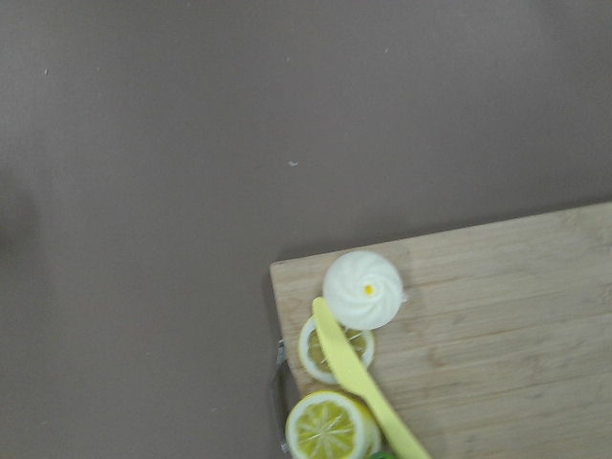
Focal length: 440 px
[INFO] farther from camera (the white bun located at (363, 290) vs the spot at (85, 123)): spot at (85, 123)
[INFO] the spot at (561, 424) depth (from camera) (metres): 0.34
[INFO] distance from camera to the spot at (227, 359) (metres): 0.36
